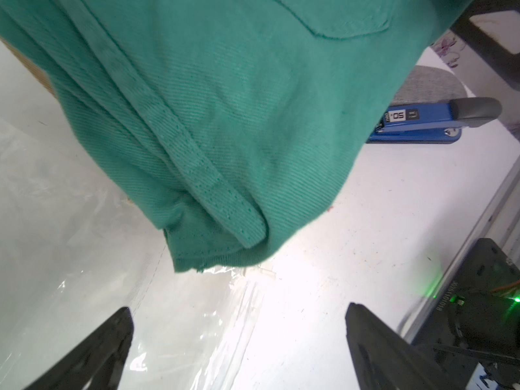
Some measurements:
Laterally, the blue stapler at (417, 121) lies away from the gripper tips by 8.3 in to the right.
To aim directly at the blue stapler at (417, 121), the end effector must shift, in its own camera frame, up.
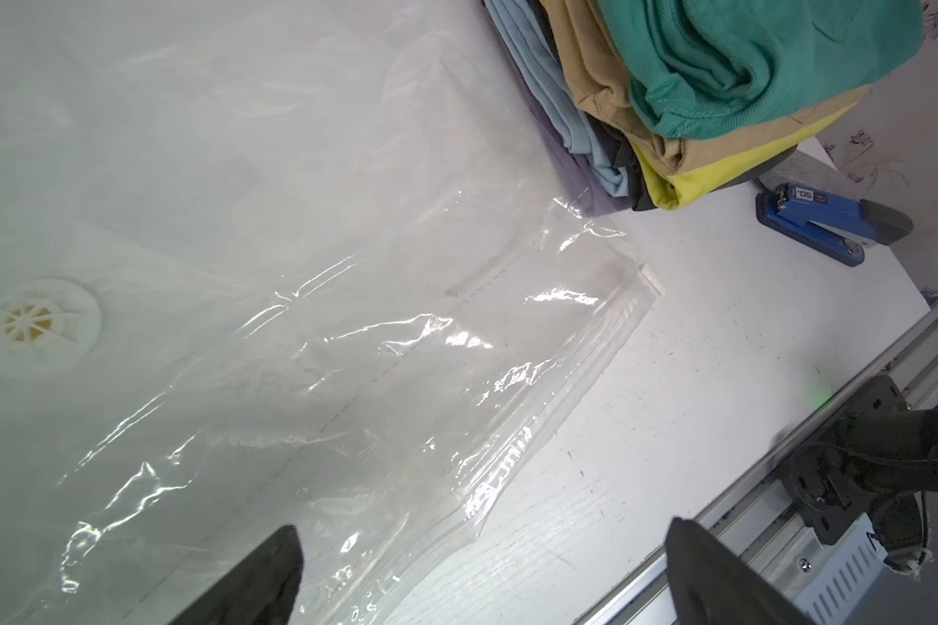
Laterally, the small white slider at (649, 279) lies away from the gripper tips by 6.0 in to the right.
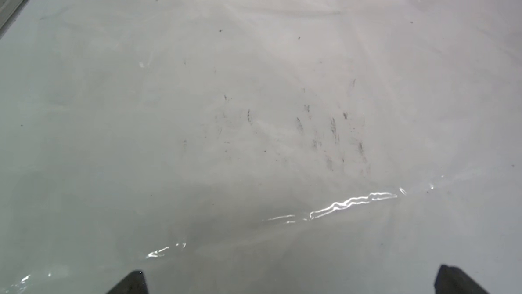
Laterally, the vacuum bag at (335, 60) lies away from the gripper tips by 1.3 in to the right.
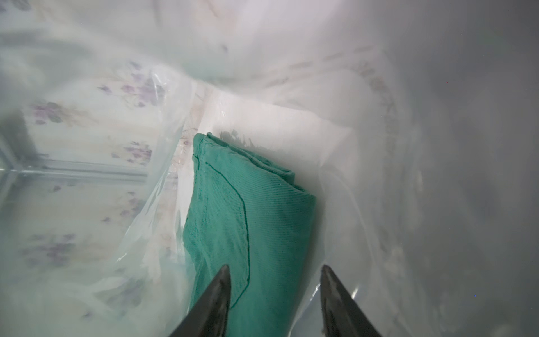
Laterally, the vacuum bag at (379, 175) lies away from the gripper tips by 2.3 in to the right.
